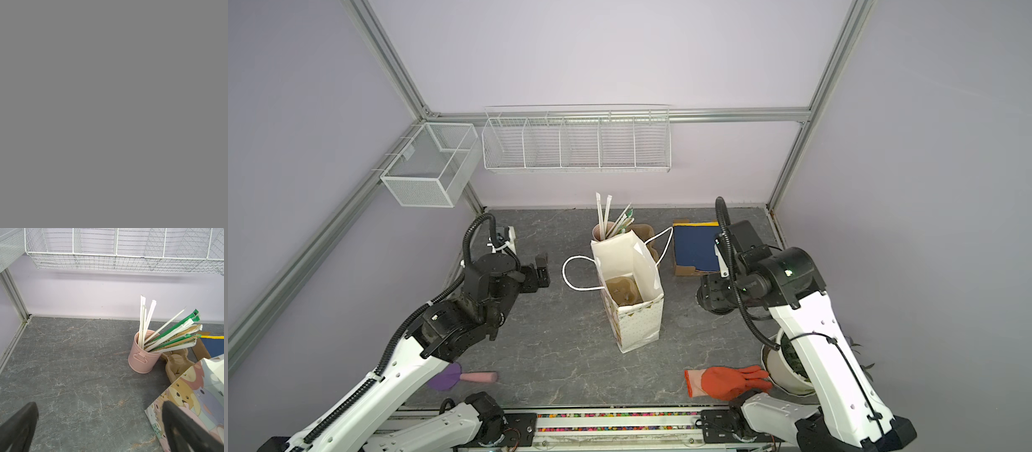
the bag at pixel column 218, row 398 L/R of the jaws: Right
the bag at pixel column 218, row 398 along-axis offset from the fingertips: 0.050 m
